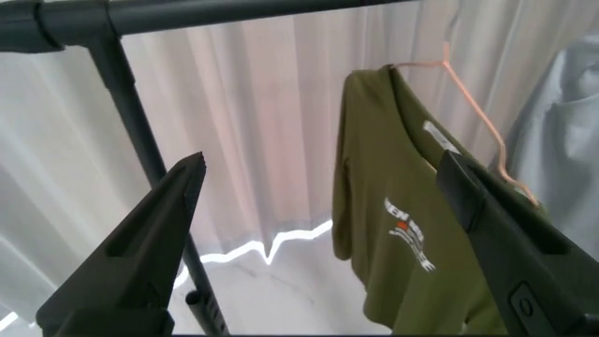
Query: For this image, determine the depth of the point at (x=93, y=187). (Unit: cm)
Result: It's roughly 102.7 cm from the lens.
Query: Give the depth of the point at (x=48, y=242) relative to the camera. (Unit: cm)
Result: Approximately 111.7 cm.
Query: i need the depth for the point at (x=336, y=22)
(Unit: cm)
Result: Its depth is about 93.4 cm.
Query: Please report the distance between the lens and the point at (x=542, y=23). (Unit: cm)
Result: Roughly 109.9 cm.
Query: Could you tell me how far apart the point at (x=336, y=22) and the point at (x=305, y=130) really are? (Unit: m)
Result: Estimated: 0.380 m.
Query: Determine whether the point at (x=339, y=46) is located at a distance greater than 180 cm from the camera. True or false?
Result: False.
